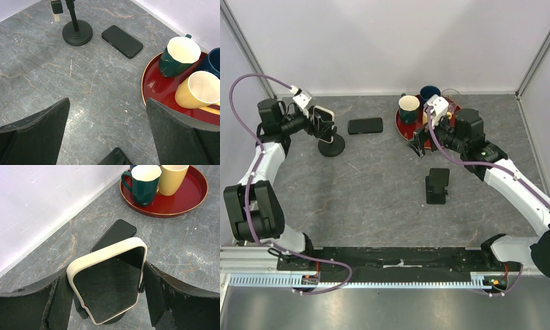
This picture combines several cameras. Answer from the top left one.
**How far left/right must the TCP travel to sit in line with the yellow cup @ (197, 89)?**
21.3 centimeters right.

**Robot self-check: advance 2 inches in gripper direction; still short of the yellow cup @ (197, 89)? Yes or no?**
Yes.

